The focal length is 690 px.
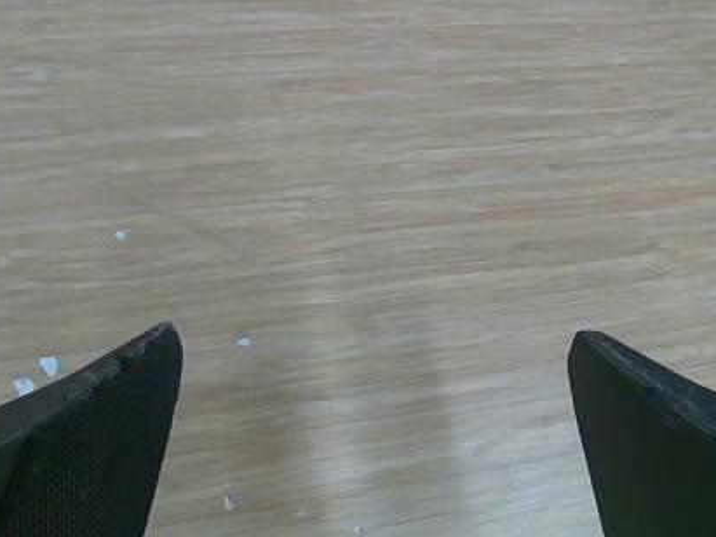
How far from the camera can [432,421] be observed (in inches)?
9.88

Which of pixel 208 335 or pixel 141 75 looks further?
pixel 141 75

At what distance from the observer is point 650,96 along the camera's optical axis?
303 millimetres

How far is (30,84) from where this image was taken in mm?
265

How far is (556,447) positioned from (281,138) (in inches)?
6.29

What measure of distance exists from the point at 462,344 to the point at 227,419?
9.1 centimetres

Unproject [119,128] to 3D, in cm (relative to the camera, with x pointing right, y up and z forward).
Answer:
(-9.1, 5.3, 26.5)

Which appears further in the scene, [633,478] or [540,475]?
[540,475]

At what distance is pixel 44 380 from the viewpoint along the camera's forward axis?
23.7cm

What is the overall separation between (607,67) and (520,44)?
42 millimetres

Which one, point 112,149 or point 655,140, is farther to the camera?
point 655,140

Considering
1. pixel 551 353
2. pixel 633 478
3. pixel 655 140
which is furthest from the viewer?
pixel 655 140

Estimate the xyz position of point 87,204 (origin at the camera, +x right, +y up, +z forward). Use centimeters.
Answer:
(-9.9, 2.3, 25.6)

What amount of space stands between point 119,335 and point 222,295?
0.038 m

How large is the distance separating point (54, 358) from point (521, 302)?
17.2 centimetres

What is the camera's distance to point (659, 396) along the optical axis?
0.102m

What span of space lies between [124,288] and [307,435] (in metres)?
0.084

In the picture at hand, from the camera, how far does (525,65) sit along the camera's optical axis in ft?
0.978

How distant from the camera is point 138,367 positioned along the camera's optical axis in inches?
4.94

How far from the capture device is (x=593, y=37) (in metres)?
0.307

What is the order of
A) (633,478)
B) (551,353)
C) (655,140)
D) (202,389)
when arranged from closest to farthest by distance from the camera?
(633,478) → (202,389) → (551,353) → (655,140)

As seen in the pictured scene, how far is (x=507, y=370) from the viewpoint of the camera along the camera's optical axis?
0.260m

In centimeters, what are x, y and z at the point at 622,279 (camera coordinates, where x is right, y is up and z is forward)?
(10.9, -0.5, 27.7)
